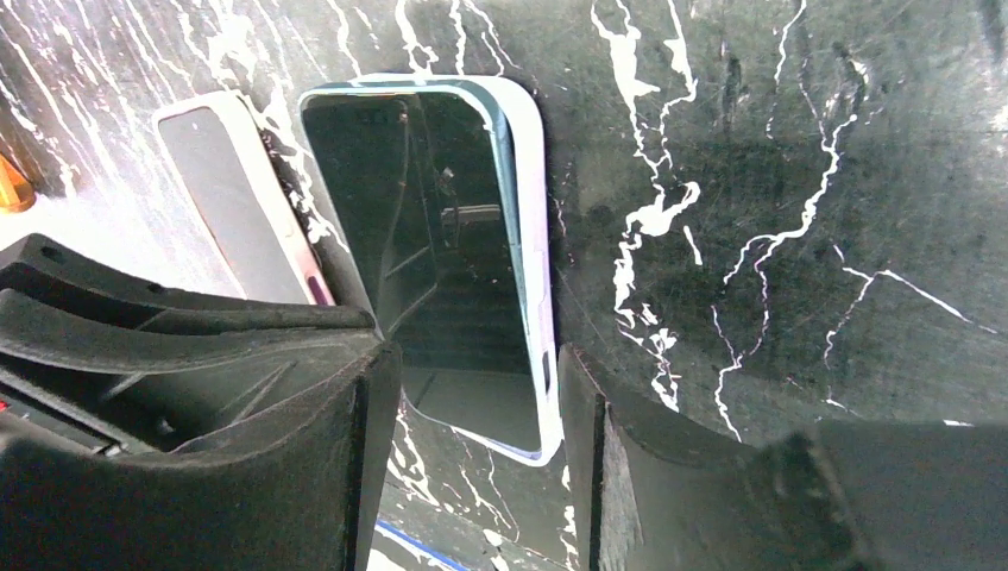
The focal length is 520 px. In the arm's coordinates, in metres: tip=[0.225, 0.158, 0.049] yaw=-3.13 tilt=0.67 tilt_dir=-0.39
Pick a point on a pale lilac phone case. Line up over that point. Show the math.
Pale lilac phone case: pixel (541, 309)
Going straight down, the gripper lands at: (520, 313)
Error right in the image: about 0.003 m
Error up in the image: about -0.001 m
Image right, in the arm's axes = (cos(yaw), sin(yaw)) = (cos(-3.13), sin(-3.13)) = (-1.000, -0.012)
Image up, in the arm's axes = (-sin(yaw), cos(yaw)) = (0.012, -1.000)
Move = error right * image right + error up * image up = 0.003 * (-1.000, -0.012) + (-0.001) * (0.012, -1.000) = (-0.003, 0.001) m
Target = tip + move = (0.225, 0.158) + (-0.003, 0.001) = (0.222, 0.159) m
Length of the move = sqrt((-0.003)^2 + 0.001^2) = 0.003 m
Already lined up (within 0.02 m)? 0.003 < 0.02, so yes
